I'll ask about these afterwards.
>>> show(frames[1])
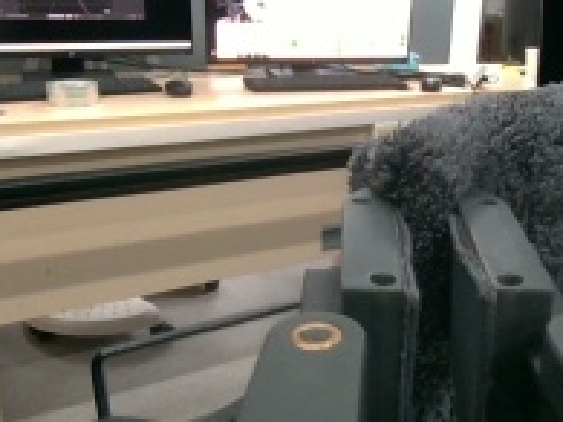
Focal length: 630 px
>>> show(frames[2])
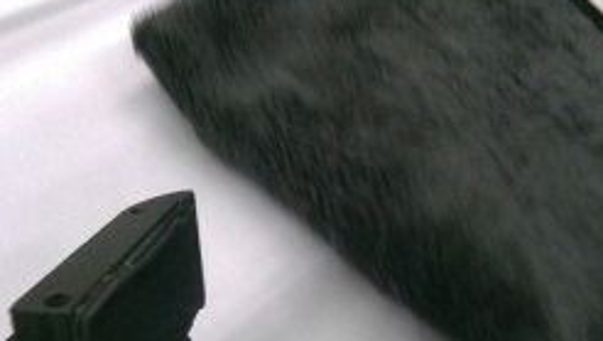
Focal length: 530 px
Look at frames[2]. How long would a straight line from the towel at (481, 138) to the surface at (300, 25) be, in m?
~0.07 m
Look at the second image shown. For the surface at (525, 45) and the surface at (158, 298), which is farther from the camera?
The surface at (525, 45) lies farther out.
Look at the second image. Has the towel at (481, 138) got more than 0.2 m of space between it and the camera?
No
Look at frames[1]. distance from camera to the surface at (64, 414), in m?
Roughly 1.58 m from the viewpoint.
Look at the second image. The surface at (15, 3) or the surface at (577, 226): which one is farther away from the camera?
I'd go with the surface at (15, 3).
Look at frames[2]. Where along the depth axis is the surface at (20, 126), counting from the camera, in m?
The depth is 0.17 m.
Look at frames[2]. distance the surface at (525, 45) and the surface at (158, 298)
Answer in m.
Straight line: 0.15 m.
